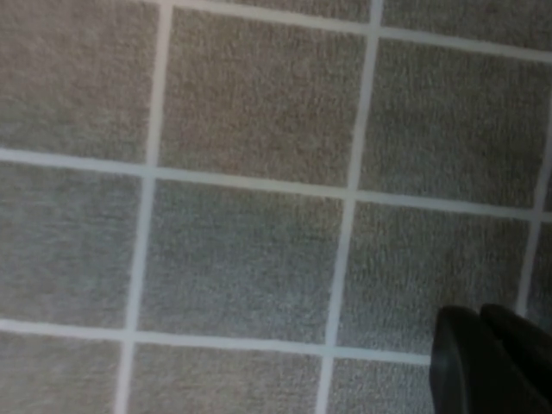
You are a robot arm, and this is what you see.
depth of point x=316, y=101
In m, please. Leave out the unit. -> 0.135
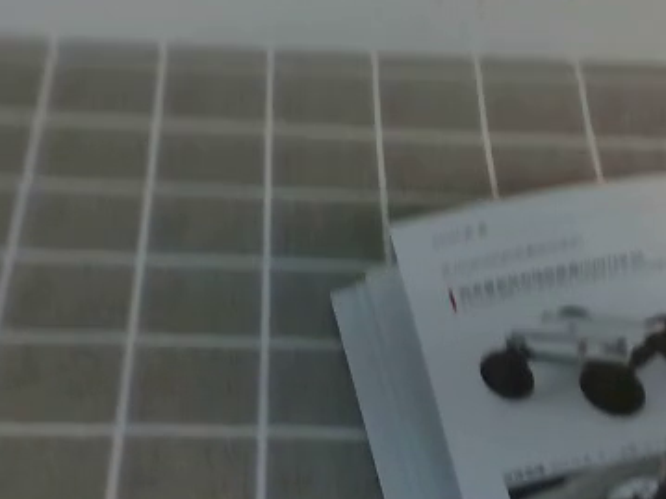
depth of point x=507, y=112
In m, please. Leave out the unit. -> 0.568
